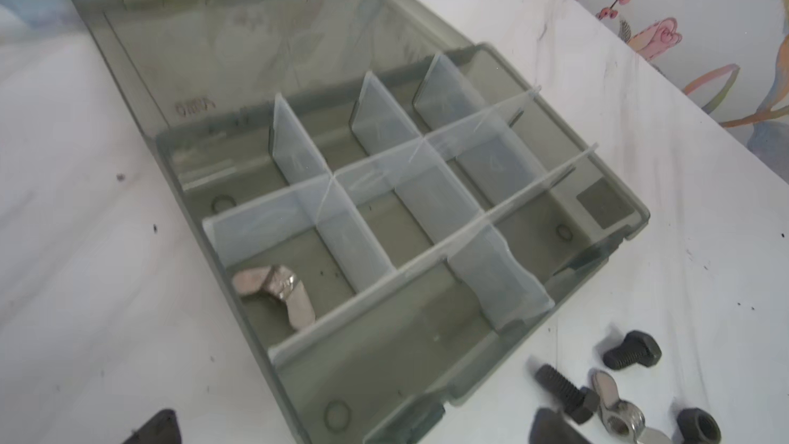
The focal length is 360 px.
If this shot were printed on clear film and looked at from the back, would the black screw at (639, 350) appear on the right or left of the lid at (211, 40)?
Left
To push the black screw at (639, 350) away from the lid, which side of the black screw at (639, 350) does my hand go on, left or right, from the camera's view?
Left
If the picture were flipped upside down, would the black screw at (639, 350) be above the lid?
Yes
